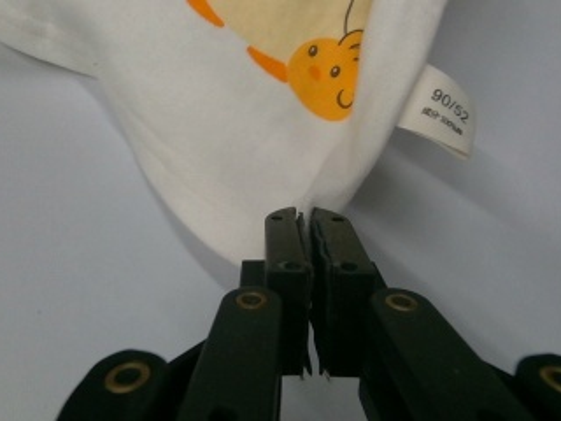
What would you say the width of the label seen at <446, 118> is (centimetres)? A gripper closing on the label seen at <446, 118> needs an opening of about 1.9 cm.
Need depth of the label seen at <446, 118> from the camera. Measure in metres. From where the picture was taken, the label seen at <446, 118> is about 0.102 m away.
